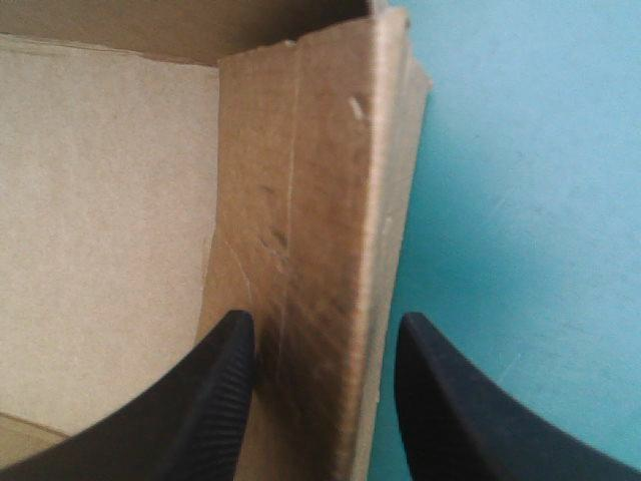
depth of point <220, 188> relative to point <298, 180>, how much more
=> 77 millimetres
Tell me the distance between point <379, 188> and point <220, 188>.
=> 115 millimetres
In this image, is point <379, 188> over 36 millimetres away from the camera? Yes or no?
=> yes
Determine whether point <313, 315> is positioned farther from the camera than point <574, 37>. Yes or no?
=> no
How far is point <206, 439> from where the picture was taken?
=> 78 millimetres
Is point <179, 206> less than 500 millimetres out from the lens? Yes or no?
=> yes
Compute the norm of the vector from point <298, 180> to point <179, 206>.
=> 106 millimetres
